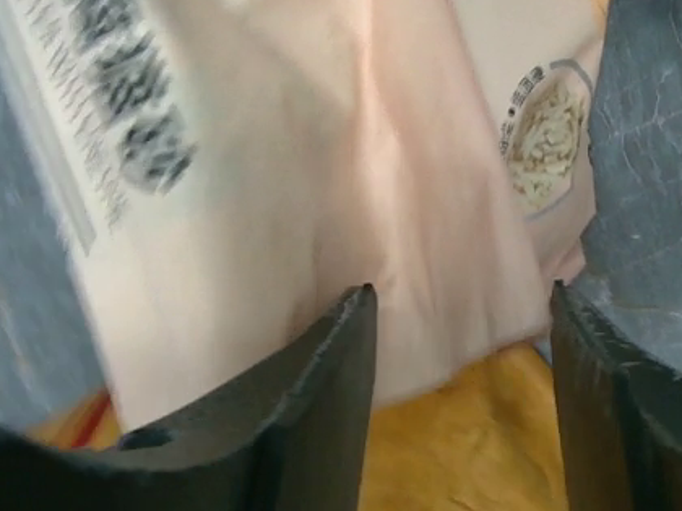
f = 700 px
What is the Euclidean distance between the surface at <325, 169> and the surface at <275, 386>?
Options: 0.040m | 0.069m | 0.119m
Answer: 0.069m
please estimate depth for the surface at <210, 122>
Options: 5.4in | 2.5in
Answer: 5.4in
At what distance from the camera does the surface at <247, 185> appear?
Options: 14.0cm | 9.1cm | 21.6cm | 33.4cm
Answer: 14.0cm
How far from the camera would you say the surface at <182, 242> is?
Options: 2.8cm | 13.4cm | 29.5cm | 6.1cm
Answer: 13.4cm
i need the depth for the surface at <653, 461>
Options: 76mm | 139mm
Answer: 76mm
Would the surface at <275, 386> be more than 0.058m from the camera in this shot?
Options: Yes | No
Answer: Yes
